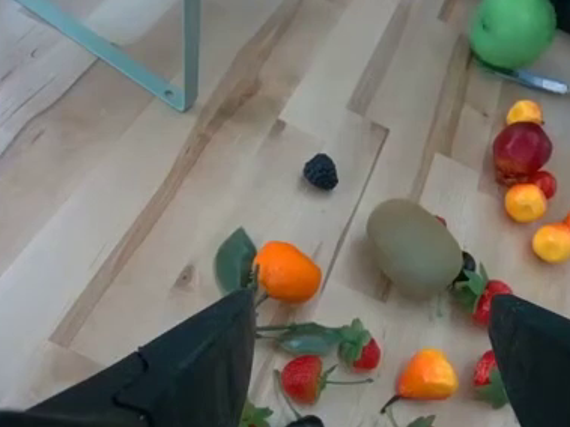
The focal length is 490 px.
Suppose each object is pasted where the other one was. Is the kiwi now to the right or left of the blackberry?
left

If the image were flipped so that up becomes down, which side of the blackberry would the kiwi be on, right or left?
right

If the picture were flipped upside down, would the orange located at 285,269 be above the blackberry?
yes

